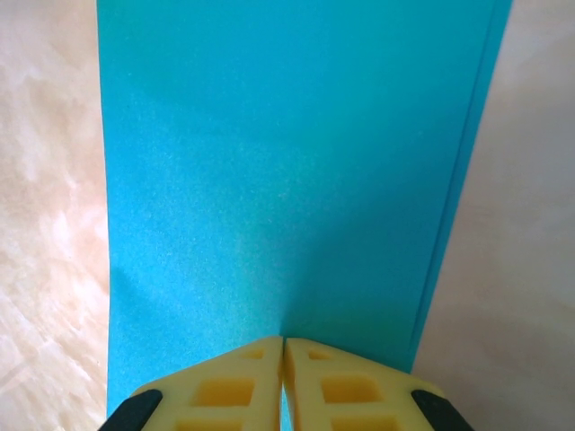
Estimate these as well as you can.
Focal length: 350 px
Find the distance between the spot at (310, 183) and the sheet at pixel (287, 162). Answer in a sentence. As the crow flies, the spot at (310, 183) to the sheet at pixel (287, 162) is 0.3 inches.
Which of these is closer to the viewer: the spot at (310, 183) or the spot at (116, 268)? Answer in a sentence. Comparing the spot at (310, 183) and the spot at (116, 268), the smaller distance from the camera belongs to the spot at (310, 183).
Depth estimate for the sheet at pixel (287, 162), please. Answer in a sentence. The sheet at pixel (287, 162) lies at roughly 3.0 inches from the camera.
